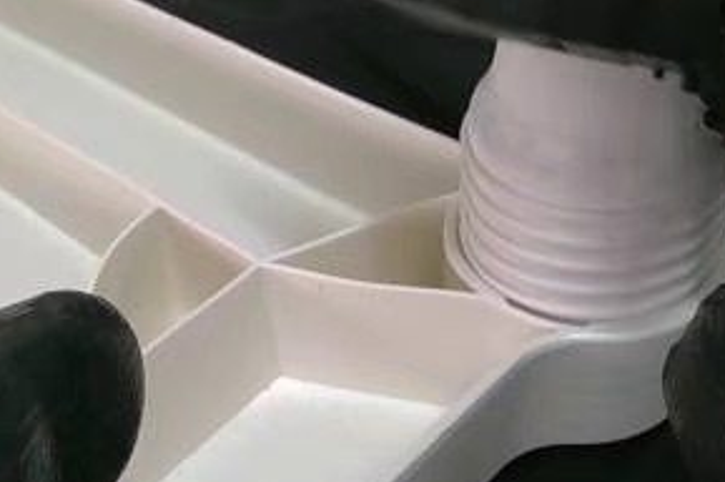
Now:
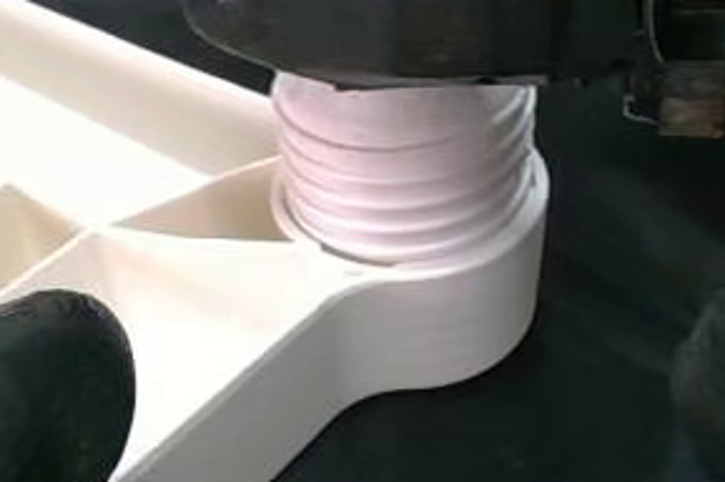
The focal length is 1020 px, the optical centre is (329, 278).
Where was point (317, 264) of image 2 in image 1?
[499, 318]
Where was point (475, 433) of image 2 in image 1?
out of view
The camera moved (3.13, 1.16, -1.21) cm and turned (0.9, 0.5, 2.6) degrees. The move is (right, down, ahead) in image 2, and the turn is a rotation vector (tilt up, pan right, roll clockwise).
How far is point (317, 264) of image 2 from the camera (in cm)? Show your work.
Match in image 1: (499, 318)
Lens distortion: small
Corrected for the turn = (499, 318) rotated by (-0.9, -0.5, -2.6) degrees = (492, 326)
Disparity in x = 492 - 317 = 175 px
Pixels from centre = 492 - 329 = 163 px
Depth = (focal length × move right - pixels from centre × move ahead) / disparity = (1020 × 3.13 - 163 × (-1.21)) / 175 = (3192.6 - (-197.23)) / 175 = 3389.83 / 175 = 19.4 cm
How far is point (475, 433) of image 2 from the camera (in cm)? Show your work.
Match in image 1: out of view, so can't triangulate
Depth ≈ 21.2 cm
